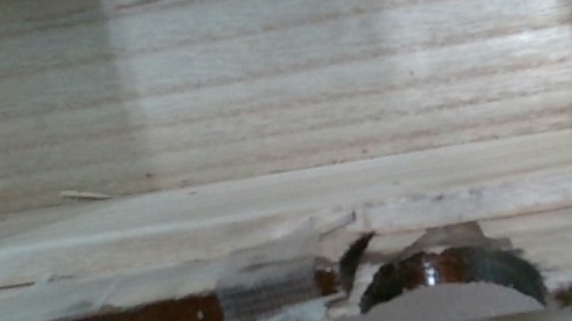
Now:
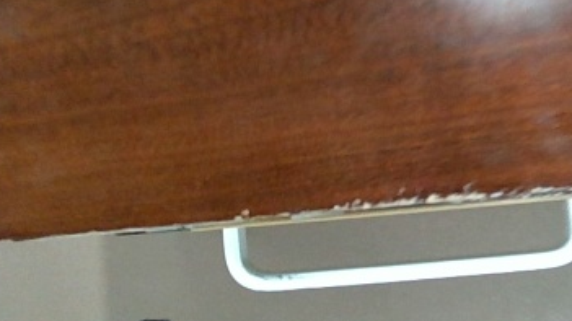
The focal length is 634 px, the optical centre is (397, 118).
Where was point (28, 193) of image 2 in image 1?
out of view
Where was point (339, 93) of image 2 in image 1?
out of view
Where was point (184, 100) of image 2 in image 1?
out of view
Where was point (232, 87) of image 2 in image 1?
out of view
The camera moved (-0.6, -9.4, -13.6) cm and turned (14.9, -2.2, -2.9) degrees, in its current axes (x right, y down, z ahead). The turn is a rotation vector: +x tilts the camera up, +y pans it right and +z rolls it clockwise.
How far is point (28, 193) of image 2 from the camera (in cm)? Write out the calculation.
In image 1: out of view, so can't triangulate
Depth ≈ 24.5 cm
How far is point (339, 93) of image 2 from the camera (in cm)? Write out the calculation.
In image 1: out of view, so can't triangulate
Depth ≈ 24.1 cm
